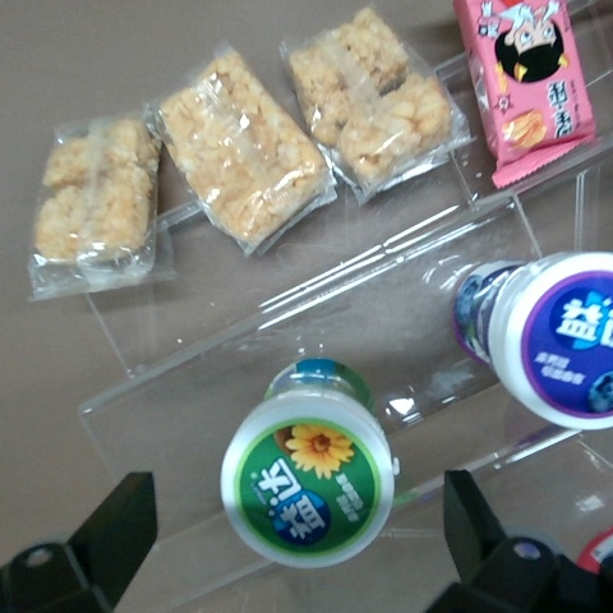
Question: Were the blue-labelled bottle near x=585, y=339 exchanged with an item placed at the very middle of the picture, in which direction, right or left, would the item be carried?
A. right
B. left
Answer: A

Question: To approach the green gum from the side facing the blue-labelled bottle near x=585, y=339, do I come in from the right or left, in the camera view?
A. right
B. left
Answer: A

